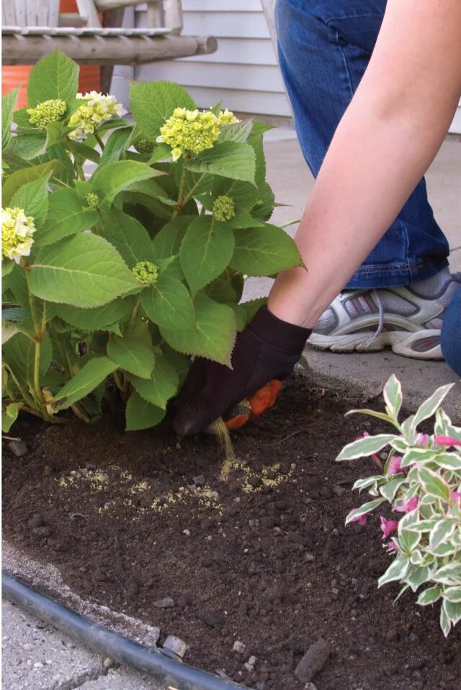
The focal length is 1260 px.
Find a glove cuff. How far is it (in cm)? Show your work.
Pixel: (279, 332)
Edges: (252, 320), (304, 345)
Size in the image = √((304 − 252)² + (345 − 320)²) = 58 px
Real size ≈ 7.4 cm
Depth = focal length × real size ÷ size in the image = 1260 × 7.4 ÷ 58 = 160.8 cm
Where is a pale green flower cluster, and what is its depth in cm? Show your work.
Pixel: (193, 130)
Edges: (157, 142), (235, 116)
Size in the image = √((235 − 157)² + (142 − 116)²) = 82 px
Real size ≈ 9.2 cm
Depth = focal length × real size ÷ size in the image = 1260 × 9.2 ÷ 82 = 141.4 cm
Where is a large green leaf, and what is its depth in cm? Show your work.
Pixel: (81, 273)
Edges: (30, 271), (132, 275)
Size in the image = √((132 − 30)² + (275 − 271)²) = 102 px
Real size ≈ 11.4 cm
Depth = focal length × real size ÷ size in the image = 1260 × 11.4 ÷ 102 = 140.8 cm
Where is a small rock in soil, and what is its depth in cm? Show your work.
Pixel: (312, 661)
Edges: (299, 680), (325, 642)
Size in the image = √((325 − 299)² + (680 − 642)²) = 46 px
Real size ≈ 4.9 cm
Depth = focal length × real size ÷ size in the image = 1260 × 4.9 ÷ 46 = 134.2 cm
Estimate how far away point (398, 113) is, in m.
1.538
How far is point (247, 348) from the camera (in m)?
1.648
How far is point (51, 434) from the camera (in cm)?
171.7
